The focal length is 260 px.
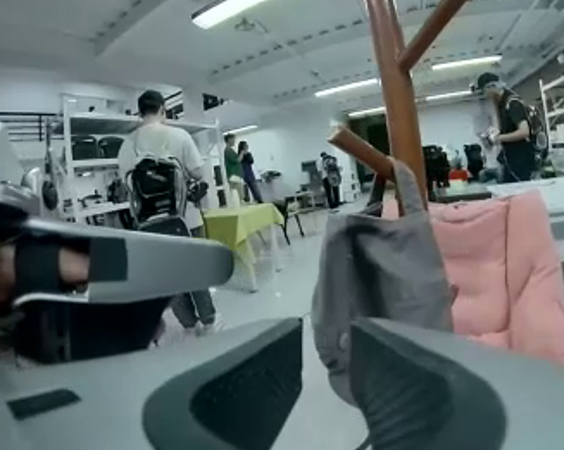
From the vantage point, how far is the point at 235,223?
2.224 metres

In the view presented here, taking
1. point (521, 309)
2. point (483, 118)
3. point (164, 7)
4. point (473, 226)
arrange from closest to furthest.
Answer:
point (521, 309), point (473, 226), point (164, 7), point (483, 118)

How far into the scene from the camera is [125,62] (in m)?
2.596

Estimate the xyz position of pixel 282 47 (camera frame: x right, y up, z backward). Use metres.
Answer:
(-0.069, 2.335, -3.008)

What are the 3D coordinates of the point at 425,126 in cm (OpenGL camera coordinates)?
(243.8, 167.3, -384.4)

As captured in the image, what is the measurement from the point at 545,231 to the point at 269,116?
4279 millimetres

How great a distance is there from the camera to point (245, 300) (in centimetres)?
229.4

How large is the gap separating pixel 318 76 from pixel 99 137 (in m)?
3.285

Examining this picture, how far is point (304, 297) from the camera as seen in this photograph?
2.142 meters

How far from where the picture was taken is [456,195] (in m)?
1.784

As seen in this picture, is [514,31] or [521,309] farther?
[514,31]

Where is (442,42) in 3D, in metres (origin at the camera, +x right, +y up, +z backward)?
(2.289, 2.672, -2.805)

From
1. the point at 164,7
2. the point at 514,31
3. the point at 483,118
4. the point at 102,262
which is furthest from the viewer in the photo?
the point at 483,118

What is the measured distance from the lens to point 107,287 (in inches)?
4.12

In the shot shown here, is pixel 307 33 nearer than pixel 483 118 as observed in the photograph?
Yes

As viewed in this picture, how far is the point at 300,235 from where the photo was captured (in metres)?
3.964

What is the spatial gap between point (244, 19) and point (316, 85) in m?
2.325

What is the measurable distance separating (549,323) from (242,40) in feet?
11.691

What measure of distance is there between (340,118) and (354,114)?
24.7 cm

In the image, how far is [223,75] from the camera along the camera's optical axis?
3.485 m

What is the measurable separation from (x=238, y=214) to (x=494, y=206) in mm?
1864

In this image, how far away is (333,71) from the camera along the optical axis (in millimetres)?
3756

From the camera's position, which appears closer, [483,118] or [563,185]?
[563,185]
